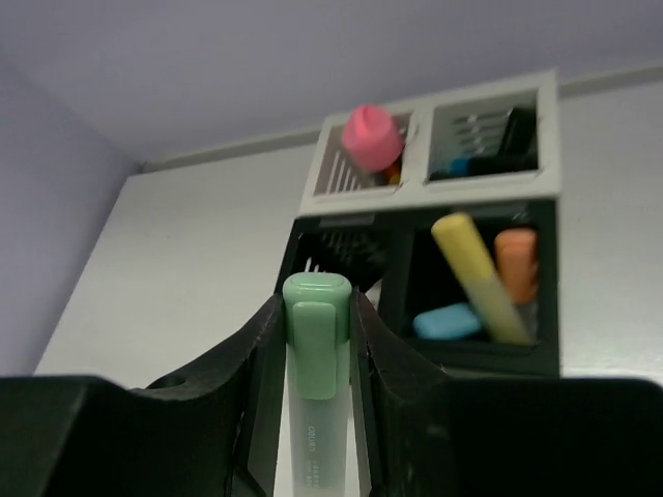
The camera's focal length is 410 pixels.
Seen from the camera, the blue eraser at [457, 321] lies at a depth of twenty-six centimetres.
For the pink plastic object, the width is four centimetres.
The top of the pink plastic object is sixteen centimetres above the table.
